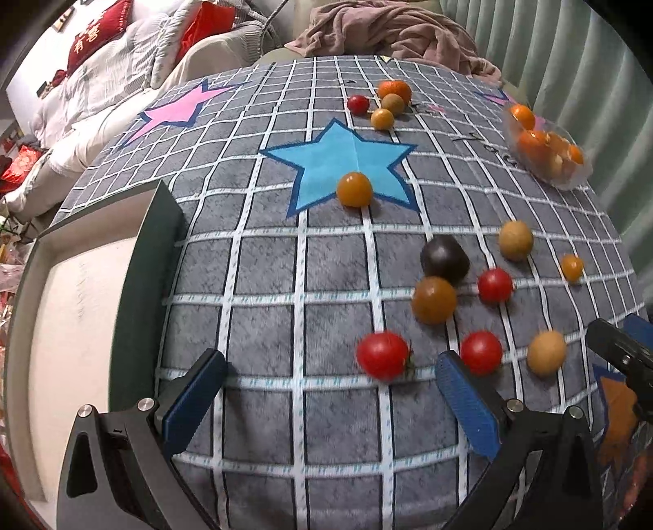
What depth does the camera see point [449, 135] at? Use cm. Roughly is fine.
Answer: about 21 centimeters
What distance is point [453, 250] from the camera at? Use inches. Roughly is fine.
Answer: about 5 inches
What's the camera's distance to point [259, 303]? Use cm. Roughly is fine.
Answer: about 13 centimeters
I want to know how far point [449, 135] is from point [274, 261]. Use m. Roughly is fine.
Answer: about 0.22 meters
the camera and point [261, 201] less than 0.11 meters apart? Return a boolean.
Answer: false
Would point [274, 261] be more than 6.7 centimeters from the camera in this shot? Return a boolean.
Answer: true
